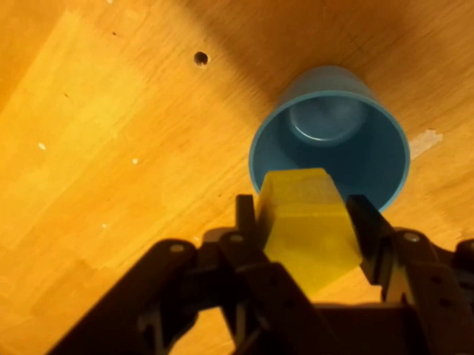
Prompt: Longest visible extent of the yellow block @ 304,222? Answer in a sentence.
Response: From one end to the other, the yellow block @ 304,222 is roughly 4.9 cm.

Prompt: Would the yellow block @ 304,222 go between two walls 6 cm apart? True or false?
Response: True

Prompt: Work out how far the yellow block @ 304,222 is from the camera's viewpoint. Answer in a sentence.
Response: The estimated depth of the yellow block @ 304,222 from the camera is 13.4 cm.

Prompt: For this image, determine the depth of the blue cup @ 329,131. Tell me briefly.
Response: The scene depth at the blue cup @ 329,131 is 25.4 cm.

